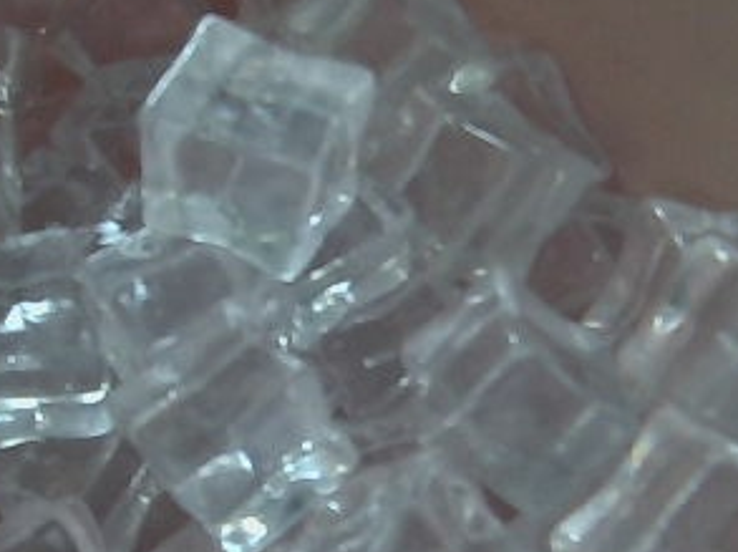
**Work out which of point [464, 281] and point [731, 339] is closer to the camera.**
Point [731, 339]

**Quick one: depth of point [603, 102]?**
Approx. 0.20 metres

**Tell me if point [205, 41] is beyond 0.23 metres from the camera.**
Nope

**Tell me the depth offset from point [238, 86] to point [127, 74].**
Approx. 0.04 metres

